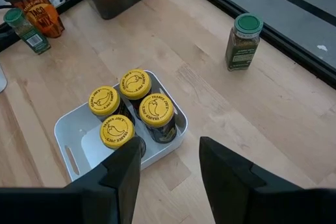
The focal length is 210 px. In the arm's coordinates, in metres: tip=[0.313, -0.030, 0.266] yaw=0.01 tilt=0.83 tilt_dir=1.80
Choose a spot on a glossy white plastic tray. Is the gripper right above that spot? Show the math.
Glossy white plastic tray: pixel (71, 136)
Where the gripper would land: (194, 188)
Error right in the image ~ -0.214 m
Error up in the image ~ 0.091 m
Image right, in the arm's axes = (cos(yaw), sin(yaw)) = (cos(0.01), sin(0.01)) = (1.000, 0.010)
Image up, in the arm's axes = (-sin(yaw), cos(yaw)) = (-0.010, 1.000)
Move = error right * image right + error up * image up = -0.214 * (1.000, 0.010) + 0.091 * (-0.010, 1.000) = (-0.215, 0.089) m
Goal = tip + move = (0.313, -0.030) + (-0.215, 0.089) = (0.098, 0.059) m
Distance to move = sqrt((-0.215)**2 + 0.089**2) = 0.233 m
Lined up (within 0.02 m)? 0.233 >= 0.02, so no
